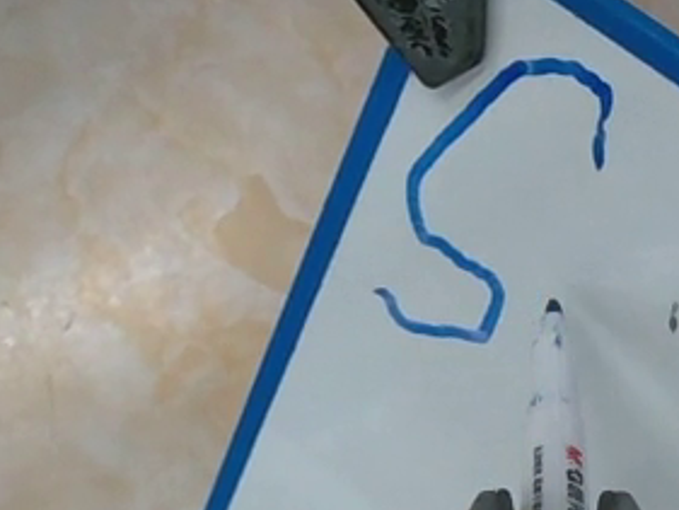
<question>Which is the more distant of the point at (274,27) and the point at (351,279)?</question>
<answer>point at (274,27)</answer>
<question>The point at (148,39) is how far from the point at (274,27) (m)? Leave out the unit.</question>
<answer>0.042</answer>
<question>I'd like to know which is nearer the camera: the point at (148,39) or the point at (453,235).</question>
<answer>point at (453,235)</answer>
